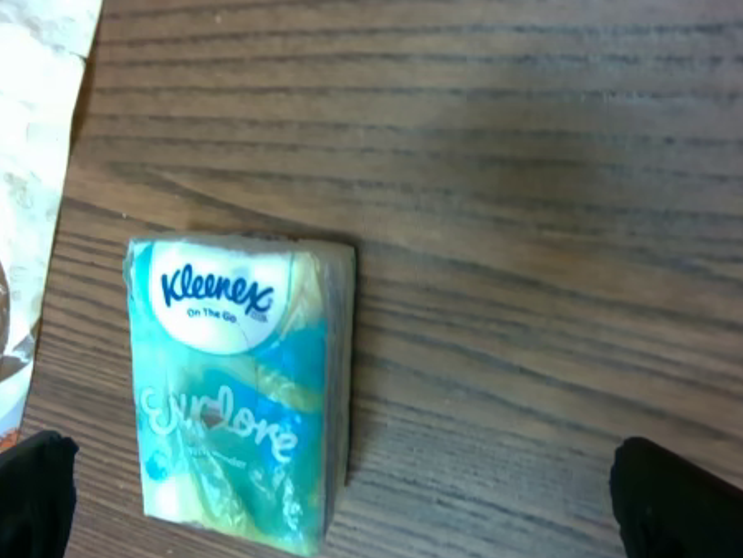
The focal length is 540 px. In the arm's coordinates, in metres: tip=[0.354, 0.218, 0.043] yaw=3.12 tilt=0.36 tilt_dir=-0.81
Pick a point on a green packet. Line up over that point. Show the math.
Green packet: pixel (240, 300)
Spot straight below the gripper: (405, 366)
Error right in the picture ≈ -0.032 m
Error up in the picture ≈ 0.022 m
Picture right, in the arm's axes = (cos(yaw), sin(yaw)) = (cos(3.12), sin(3.12)) = (-1.000, 0.022)
Picture up, in the arm's axes = (-sin(yaw), cos(yaw)) = (-0.022, -1.000)
Move = error right × picture right + error up × picture up = -0.032 × (-1.000, 0.022) + 0.022 × (-0.022, -1.000) = (0.032, -0.023) m
New position = tip + move = (0.354, 0.218) + (0.032, -0.023) = (0.386, 0.195) m
Distance to move = √(0.032² + (-0.023)²) = 0.039 m
Lined up to begin with (within 0.02 m)? 0.039 ≥ 0.02, so no
